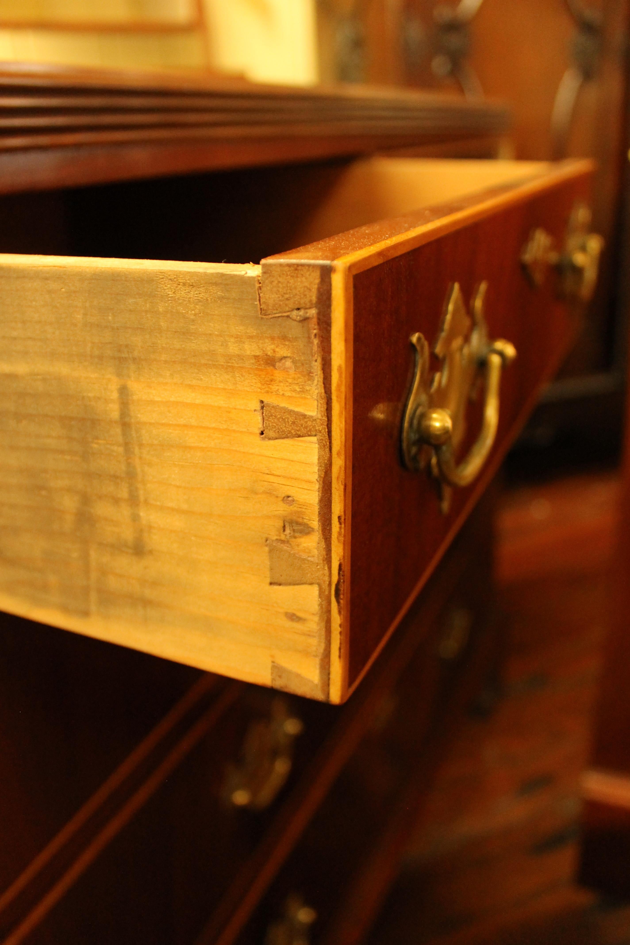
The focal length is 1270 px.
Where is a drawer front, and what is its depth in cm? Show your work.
Pixel: (382, 363)
Edges: (329, 696), (491, 189)
Span in pixels = √((491 − 329)² + (696 − 189)²) = 532 px
True span ≈ 17.0 cm
Depth = focal length × true span ÷ span in pixels = 1270 × 17.0 ÷ 532 = 40.6 cm
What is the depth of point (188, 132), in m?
0.50
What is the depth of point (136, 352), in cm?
37.3
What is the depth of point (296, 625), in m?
0.38
